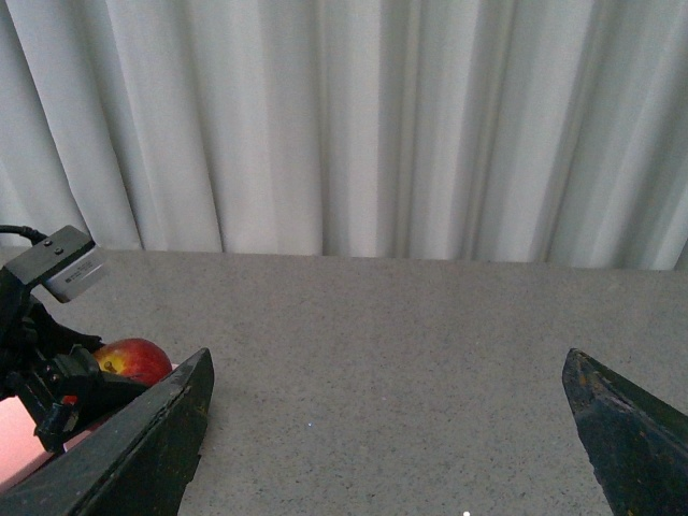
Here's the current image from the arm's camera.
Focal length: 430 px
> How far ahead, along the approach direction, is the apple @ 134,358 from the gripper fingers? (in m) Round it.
0.19 m
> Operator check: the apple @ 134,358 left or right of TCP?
left
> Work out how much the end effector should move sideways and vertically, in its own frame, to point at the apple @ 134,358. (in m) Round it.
0.18 m left and 0.18 m down
